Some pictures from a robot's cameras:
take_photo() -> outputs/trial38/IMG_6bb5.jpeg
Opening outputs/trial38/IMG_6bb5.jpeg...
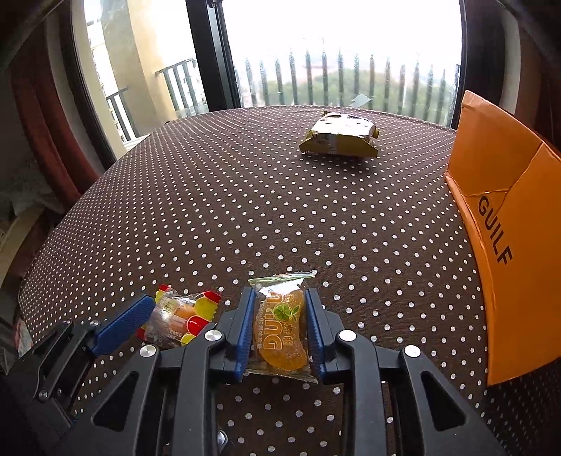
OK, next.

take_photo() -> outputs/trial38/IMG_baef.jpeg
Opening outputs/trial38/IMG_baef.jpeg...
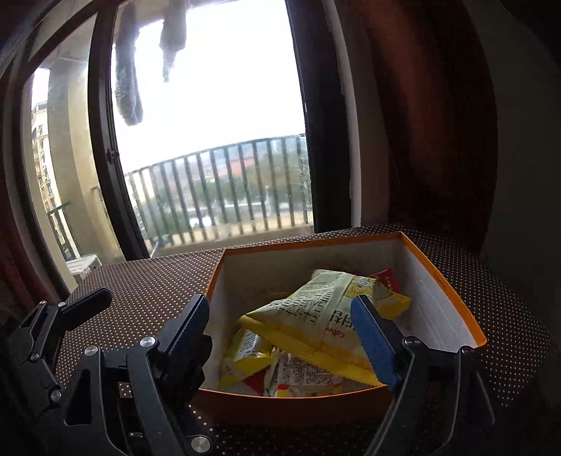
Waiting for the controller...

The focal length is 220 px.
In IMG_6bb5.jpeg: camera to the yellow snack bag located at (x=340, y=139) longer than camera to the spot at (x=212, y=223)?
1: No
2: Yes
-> 2
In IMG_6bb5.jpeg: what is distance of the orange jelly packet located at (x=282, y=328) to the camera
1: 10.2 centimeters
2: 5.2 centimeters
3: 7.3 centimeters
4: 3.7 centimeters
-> 1
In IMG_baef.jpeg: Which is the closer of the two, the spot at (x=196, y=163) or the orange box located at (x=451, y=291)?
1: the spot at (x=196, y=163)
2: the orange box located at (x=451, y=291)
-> 2
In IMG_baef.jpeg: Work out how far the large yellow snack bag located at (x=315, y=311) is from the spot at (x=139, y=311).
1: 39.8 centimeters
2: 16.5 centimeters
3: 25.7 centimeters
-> 1
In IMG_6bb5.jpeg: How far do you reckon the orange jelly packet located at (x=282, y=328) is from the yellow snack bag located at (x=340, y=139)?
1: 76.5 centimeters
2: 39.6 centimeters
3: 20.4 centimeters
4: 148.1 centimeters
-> 3
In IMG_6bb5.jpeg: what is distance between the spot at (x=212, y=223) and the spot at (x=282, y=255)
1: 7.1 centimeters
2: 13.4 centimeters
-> 1
